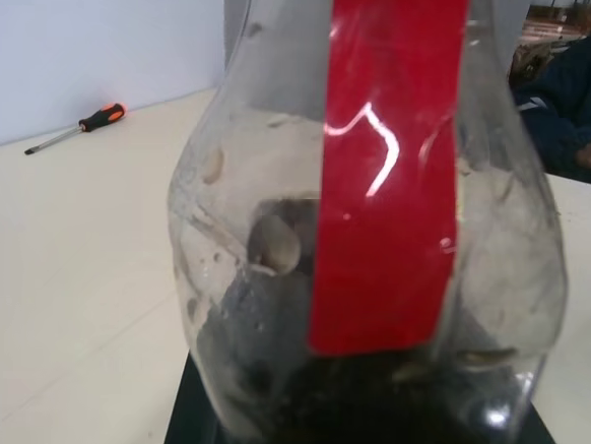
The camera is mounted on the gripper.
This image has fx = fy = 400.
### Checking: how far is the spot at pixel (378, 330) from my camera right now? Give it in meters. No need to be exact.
Roughly 0.07 meters from the viewpoint.

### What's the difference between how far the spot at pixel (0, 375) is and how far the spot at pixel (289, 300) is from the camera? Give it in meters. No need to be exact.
Looks like 0.16 meters.

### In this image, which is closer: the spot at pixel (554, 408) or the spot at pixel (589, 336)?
The spot at pixel (554, 408) is nearer.

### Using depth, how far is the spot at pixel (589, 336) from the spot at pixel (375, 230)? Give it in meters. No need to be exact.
Somewhere around 0.30 meters.

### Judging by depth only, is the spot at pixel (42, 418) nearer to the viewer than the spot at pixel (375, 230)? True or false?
false

